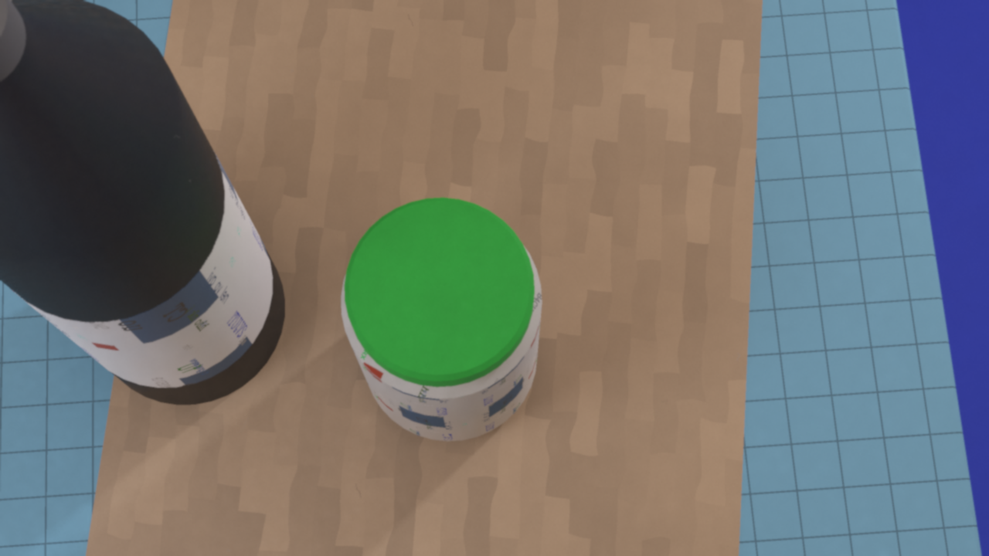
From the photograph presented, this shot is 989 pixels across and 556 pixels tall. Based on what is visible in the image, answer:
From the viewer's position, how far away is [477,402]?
0.599 metres

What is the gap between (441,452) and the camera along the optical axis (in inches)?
26.66

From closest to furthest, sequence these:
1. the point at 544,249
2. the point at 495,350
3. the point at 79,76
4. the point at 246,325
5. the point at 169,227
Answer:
the point at 79,76
the point at 169,227
the point at 495,350
the point at 246,325
the point at 544,249

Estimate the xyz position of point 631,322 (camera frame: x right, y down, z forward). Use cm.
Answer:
(6.3, 2.0, 69.3)

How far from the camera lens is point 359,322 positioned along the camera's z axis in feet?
1.856

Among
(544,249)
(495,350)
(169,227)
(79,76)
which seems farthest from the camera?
(544,249)

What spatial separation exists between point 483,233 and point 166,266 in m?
0.125

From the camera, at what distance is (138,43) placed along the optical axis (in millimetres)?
470

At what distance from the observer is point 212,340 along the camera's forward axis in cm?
60.5

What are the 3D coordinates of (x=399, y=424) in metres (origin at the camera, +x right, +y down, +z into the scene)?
(-0.042, 0.065, 0.670)

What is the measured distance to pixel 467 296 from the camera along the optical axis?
0.568 m

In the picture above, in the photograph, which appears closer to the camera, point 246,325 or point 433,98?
point 246,325

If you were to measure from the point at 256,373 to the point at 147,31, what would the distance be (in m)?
0.180

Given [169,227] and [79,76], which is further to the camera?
[169,227]

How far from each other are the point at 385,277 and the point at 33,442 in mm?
212

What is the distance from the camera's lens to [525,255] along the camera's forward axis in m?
0.573

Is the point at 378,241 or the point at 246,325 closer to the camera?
the point at 378,241

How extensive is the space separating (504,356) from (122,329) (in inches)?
5.51

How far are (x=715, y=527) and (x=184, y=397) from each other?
9.47 inches

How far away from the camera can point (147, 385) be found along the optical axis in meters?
0.645

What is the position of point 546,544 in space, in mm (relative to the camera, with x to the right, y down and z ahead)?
(23, 117, 666)

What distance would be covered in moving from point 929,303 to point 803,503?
4.36 inches

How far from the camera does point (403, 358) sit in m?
0.562
